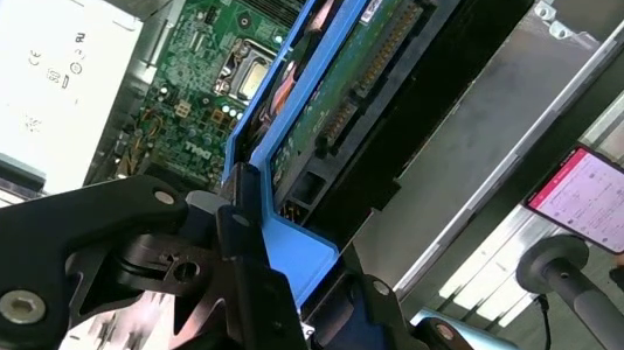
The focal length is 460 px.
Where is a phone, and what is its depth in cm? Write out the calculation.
Pixel: (581, 196)
Endpoints: (572, 231), (610, 161)
Size in the image = √((610 − 572)² + (231 − 161)²) = 80 px
Actual size ≈ 8.1 cm
Depth = focal length × actual size / size in the image = 460 × 8.1 / 80 = 46.6 cm
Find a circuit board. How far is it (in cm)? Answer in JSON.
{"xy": [220, 53], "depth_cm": 39.4}
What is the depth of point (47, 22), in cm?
25.0
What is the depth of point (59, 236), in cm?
8.3
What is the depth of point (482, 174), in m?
0.31
